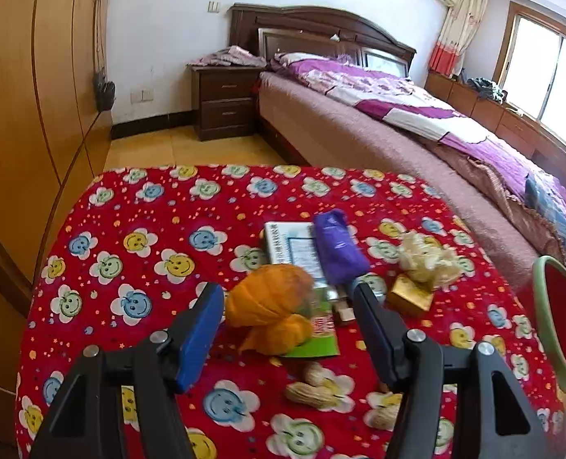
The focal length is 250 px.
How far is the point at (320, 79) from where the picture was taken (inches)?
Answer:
Looks like 50.3in.
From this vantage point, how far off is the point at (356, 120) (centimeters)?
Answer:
Depth: 95.2cm.
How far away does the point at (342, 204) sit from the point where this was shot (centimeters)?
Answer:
That's 32.0cm.
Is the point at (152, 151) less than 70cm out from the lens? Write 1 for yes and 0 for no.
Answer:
0
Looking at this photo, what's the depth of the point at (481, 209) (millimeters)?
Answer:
Looks like 583mm.
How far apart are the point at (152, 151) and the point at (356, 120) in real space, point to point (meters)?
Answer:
My estimate is 1.259m.
